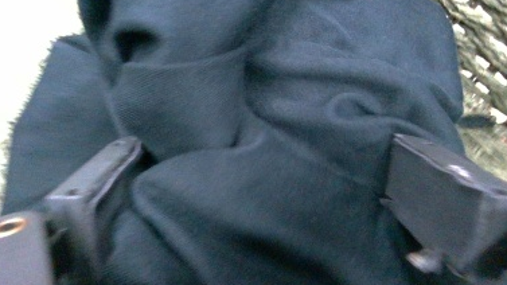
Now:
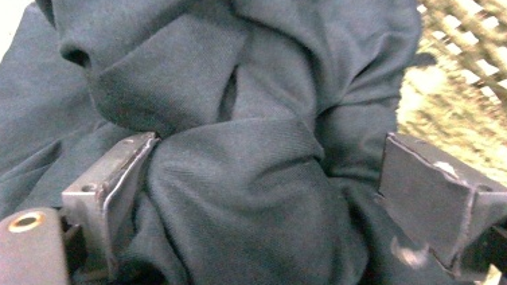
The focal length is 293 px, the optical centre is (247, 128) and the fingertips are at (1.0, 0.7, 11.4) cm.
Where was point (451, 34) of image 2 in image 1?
[479, 74]
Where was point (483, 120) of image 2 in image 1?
out of view
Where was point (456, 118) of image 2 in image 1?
[486, 157]
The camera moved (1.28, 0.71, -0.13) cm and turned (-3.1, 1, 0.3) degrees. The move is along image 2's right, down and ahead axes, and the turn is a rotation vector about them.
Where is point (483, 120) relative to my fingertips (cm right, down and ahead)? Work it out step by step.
Match in image 1: out of view, so can't triangulate
Depth by eye ≈ 15.0 cm
Right of the camera = (x - centre x) × depth / focal length = (483 - 247) × 15.0 / 293 = 12.1 cm
Down from the camera = (y - centre y) × depth / focal length = (120 - 128) × 15.0 / 293 = -0.4 cm
Offset = (right, down, depth) - fingertips = (12.1, -0.4, 15.0) - (1.0, 0.7, 11.4) = (11.1, -1.1, 3.6) cm
Between the fingers? no
